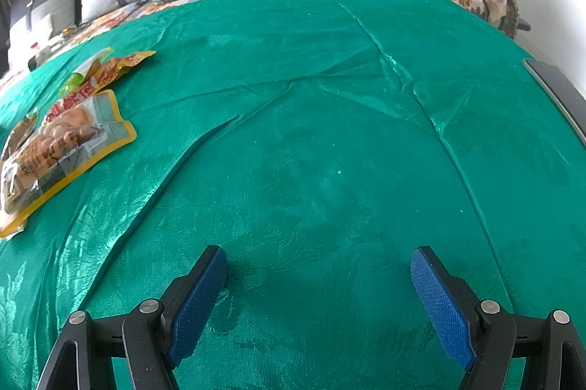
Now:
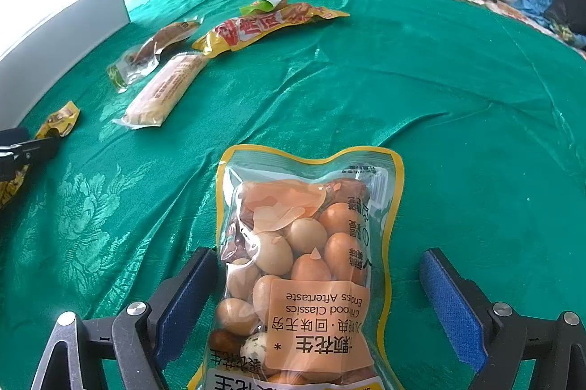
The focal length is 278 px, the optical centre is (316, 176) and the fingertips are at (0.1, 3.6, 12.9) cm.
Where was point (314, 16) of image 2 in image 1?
[123, 68]
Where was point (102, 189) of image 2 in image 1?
[5, 298]
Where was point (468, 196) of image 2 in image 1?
[258, 199]
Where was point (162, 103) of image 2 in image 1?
[20, 209]
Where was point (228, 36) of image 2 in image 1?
[55, 121]
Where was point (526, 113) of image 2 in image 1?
[338, 76]
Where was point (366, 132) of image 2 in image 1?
[157, 173]
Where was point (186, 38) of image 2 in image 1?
[29, 134]
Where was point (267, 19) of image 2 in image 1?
[85, 88]
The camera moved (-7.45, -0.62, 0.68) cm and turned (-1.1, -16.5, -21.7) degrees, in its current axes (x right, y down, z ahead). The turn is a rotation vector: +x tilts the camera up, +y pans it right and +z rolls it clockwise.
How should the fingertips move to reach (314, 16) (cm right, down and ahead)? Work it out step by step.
Match in image 1: (123, 68)
Lens distortion: too large to triangulate
Depth ≈ 25.5 cm
Right of the camera ≈ -0.1 cm
Down from the camera ≈ -16.7 cm
Offset = (right, down, depth) - fingertips = (-0.1, -16.7, 25.5) - (0.1, 3.6, 12.9) = (-0.2, -20.3, 12.6) cm
Between the fingers? no
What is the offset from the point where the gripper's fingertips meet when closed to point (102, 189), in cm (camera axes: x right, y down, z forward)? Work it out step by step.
Match in image 1: (5, 298)
Lens distortion: too large to triangulate
Depth ≈ 14.2 cm
Right of the camera ≈ -14.0 cm
Down from the camera ≈ 0.8 cm
Offset = (right, down, depth) - fingertips = (-14.0, 0.8, 14.2) - (0.1, 3.6, 12.9) = (-14.1, -2.8, 1.3) cm
Between the fingers? no
